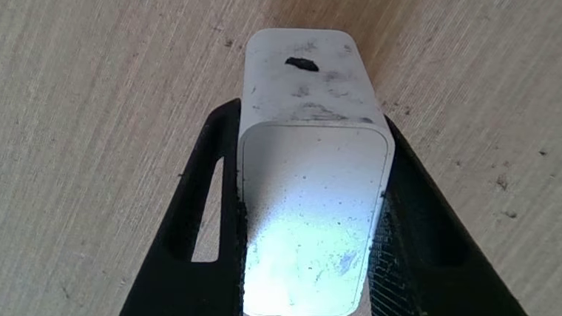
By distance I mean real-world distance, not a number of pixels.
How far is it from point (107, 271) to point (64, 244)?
0.060 feet

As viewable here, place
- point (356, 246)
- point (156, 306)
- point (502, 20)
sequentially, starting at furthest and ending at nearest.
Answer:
point (502, 20) → point (356, 246) → point (156, 306)

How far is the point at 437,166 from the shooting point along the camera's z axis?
14.5 centimetres

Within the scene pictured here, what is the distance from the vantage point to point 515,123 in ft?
0.457

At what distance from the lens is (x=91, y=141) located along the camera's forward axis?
0.515ft

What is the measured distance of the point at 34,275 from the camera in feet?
0.576

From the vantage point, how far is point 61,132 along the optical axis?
0.516 ft

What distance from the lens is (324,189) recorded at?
0.319ft

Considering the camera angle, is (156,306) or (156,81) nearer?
(156,306)

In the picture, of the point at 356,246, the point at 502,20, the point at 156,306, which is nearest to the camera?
the point at 156,306

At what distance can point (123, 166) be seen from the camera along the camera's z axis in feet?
0.518

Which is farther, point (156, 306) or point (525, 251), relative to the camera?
point (525, 251)

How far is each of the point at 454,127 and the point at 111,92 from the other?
105 mm

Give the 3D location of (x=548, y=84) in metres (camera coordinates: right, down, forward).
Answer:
(0.074, -0.020, 0.135)

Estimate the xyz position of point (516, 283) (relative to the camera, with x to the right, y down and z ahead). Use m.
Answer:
(0.072, 0.039, 0.153)

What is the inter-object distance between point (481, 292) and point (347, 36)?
73mm

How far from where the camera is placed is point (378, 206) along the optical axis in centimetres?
9.9

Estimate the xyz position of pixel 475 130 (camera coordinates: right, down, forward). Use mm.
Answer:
(56, -8, 141)

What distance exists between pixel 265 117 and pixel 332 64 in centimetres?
2.9

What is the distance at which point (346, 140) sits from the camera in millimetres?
92

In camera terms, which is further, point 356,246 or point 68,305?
point 68,305

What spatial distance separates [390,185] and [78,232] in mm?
117
